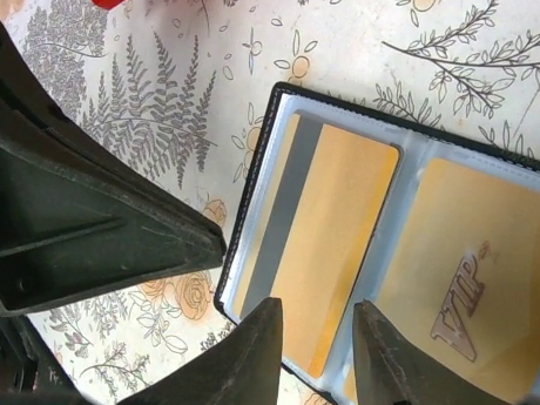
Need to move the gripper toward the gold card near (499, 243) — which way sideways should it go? Right.
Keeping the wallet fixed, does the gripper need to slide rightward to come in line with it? Yes.
